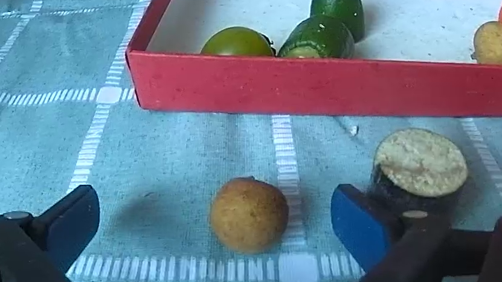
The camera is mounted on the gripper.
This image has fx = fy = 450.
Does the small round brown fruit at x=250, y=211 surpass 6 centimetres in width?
No.
